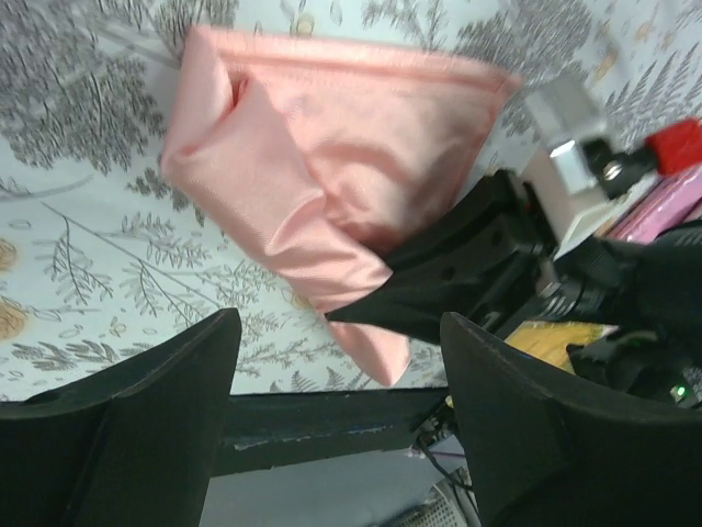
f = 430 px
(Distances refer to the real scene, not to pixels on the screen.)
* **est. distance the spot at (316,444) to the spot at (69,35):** 42 centimeters
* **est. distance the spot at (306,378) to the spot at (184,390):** 27 centimeters
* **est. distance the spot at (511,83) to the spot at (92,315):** 26 centimeters
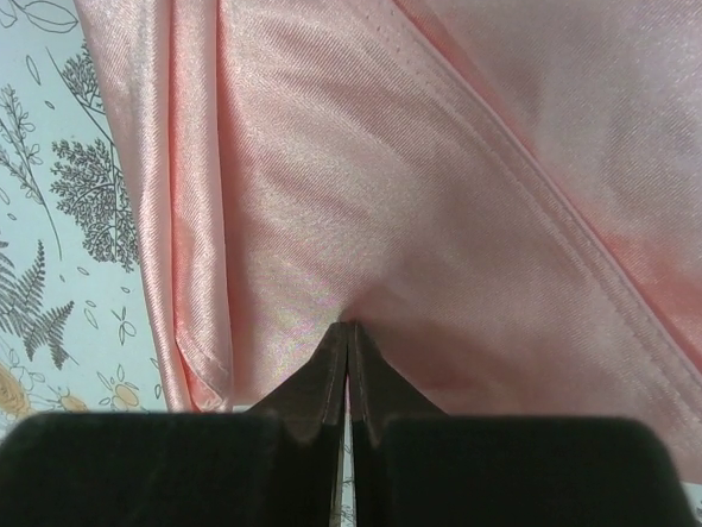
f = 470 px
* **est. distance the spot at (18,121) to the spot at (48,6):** 5 centimeters
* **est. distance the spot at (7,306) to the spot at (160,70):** 16 centimeters
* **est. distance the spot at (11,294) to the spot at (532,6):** 24 centimeters
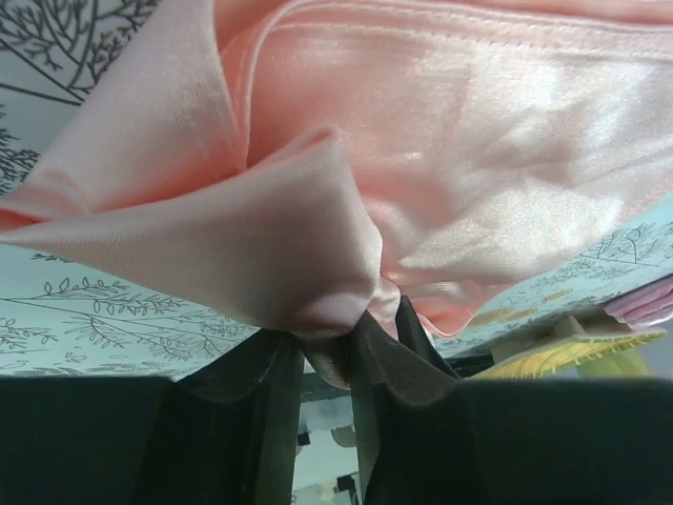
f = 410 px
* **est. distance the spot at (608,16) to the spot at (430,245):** 9 centimeters
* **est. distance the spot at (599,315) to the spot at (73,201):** 47 centimeters
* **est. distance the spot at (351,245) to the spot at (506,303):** 21 centimeters
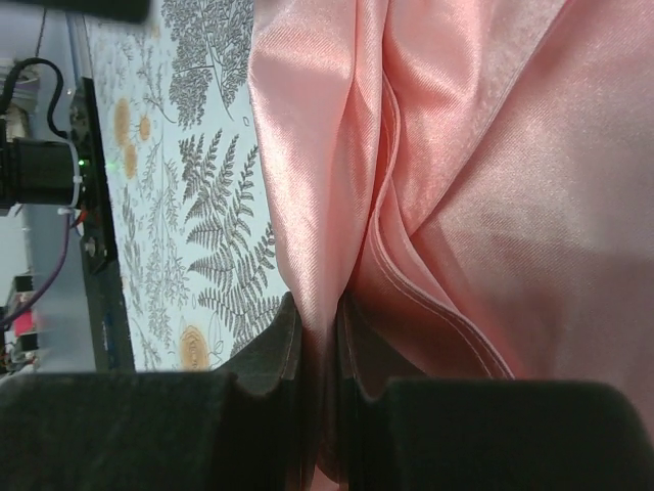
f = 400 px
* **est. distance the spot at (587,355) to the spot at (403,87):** 9 centimeters
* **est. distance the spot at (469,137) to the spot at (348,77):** 4 centimeters
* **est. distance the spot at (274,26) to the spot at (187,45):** 16 centimeters
